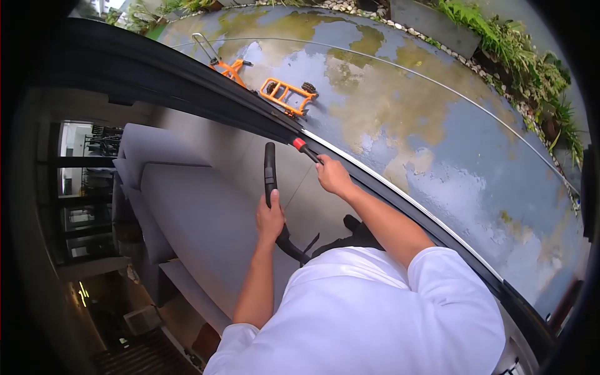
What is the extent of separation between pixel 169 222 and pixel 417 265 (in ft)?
5.328

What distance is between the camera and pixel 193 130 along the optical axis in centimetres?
160.3

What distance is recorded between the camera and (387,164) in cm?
140.4

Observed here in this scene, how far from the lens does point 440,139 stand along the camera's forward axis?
4.130 ft

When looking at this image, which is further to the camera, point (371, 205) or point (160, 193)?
point (160, 193)

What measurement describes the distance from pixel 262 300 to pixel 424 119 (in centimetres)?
167.8

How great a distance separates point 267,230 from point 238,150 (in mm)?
1633

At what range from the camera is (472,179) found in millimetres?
1160

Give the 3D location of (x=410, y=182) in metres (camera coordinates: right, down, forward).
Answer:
(0.832, -0.081, 1.341)

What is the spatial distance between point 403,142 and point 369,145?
28.9 cm

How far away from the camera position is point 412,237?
0.342 m

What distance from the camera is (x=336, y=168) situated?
18.73 inches

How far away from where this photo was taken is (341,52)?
4.878 feet

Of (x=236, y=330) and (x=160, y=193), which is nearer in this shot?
(x=236, y=330)

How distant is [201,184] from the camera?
1.586 meters

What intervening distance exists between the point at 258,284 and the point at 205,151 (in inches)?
66.33

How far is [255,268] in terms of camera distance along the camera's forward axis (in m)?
0.406

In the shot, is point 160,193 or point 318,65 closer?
point 160,193

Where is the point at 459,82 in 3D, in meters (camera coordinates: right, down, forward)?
(1.453, -1.032, 1.113)

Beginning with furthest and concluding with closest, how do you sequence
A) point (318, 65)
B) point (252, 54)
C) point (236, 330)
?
point (252, 54) > point (318, 65) > point (236, 330)

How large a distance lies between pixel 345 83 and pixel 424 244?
1.605 meters

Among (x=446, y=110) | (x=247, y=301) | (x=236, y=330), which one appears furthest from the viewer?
(x=446, y=110)

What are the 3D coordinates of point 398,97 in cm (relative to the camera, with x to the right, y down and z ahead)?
(80.7, -81.4, 133.9)
